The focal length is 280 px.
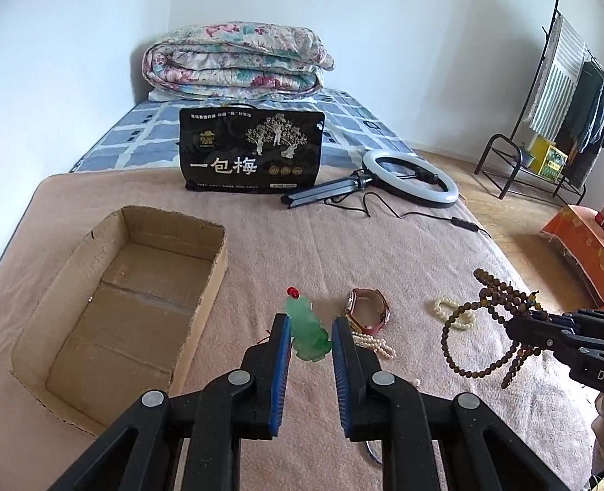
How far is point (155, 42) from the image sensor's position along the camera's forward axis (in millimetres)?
713

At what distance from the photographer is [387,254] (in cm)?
42.6

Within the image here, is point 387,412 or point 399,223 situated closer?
point 387,412

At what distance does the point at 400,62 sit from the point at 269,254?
63.69 inches

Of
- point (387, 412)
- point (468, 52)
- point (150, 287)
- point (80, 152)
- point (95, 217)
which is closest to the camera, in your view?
point (387, 412)

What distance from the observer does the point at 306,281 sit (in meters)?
0.36

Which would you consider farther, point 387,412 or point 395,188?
point 395,188

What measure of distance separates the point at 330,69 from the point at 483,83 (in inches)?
53.24

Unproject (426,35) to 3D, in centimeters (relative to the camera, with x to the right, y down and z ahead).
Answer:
(73.9, -128.0, 124.1)

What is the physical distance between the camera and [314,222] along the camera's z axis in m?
0.46

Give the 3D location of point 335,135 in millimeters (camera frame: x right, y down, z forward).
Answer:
(102, -341, 826)

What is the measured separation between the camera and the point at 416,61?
1363mm

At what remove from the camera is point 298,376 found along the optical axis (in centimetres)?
26.5

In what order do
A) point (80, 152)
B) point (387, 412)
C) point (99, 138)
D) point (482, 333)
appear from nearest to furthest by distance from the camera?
point (387, 412), point (482, 333), point (80, 152), point (99, 138)

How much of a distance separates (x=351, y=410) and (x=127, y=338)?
27.9cm

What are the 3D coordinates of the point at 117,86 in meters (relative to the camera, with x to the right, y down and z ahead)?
(-0.622, -0.538, 0.689)

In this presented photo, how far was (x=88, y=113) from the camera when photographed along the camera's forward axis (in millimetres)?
546

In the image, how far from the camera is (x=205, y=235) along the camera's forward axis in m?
0.33

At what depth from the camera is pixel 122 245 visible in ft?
1.10

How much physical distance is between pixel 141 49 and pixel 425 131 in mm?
1765

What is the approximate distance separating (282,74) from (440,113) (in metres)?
1.25

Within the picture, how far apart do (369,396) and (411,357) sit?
0.872 ft

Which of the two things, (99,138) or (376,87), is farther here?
(376,87)
